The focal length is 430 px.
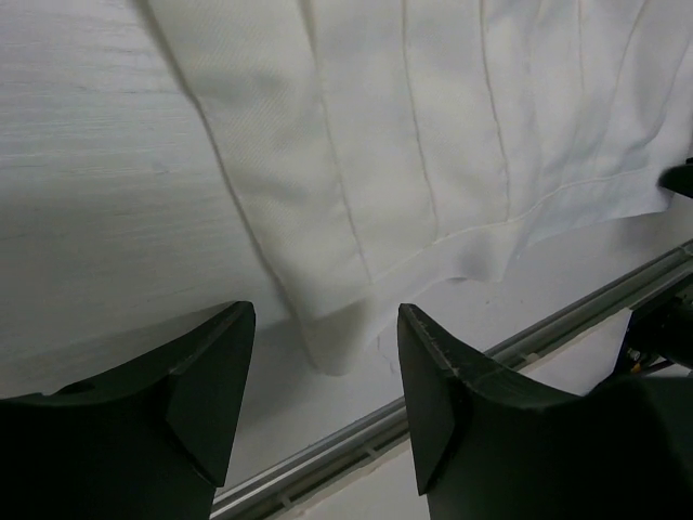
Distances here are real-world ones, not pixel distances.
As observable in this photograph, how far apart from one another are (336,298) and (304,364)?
31 mm

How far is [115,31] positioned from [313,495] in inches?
8.04

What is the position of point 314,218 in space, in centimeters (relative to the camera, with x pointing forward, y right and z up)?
(15.4, -0.9, 1.7)

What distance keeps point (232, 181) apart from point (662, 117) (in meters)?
0.311

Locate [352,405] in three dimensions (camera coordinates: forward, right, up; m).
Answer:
(0.204, 0.007, -0.068)

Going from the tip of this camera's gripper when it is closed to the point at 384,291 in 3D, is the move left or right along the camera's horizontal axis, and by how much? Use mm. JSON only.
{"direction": "right", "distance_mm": 26}

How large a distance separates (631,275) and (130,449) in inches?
16.75

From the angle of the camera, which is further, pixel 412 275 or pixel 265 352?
pixel 412 275

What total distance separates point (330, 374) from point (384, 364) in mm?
33

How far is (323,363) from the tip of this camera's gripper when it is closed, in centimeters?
4.1

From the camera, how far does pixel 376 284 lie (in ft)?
0.603

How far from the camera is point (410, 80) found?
159mm

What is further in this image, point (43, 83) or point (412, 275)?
point (412, 275)

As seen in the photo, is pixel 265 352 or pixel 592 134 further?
pixel 592 134

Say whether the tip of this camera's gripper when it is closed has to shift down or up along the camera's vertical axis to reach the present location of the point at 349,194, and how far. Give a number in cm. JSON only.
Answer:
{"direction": "up", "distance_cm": 4.3}

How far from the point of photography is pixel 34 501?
0.050 metres

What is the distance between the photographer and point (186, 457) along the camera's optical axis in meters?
0.089

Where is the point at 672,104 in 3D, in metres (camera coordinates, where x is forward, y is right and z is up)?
(0.296, 0.236, 0.112)

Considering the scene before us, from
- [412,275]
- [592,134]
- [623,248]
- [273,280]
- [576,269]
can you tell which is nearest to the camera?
[273,280]

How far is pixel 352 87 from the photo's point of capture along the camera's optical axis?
0.145 metres

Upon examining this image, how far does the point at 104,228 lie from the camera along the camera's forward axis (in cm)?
11.5

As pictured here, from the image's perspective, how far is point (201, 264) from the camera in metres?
0.135

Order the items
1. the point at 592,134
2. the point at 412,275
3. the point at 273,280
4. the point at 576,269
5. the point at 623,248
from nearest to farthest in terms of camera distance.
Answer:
the point at 273,280 < the point at 412,275 < the point at 592,134 < the point at 576,269 < the point at 623,248

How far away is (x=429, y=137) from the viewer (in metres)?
0.173

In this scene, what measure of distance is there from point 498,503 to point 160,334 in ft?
0.356

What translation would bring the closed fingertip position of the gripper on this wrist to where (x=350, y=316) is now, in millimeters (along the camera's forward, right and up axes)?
(32, 10, -6)

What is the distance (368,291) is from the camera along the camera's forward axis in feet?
0.599
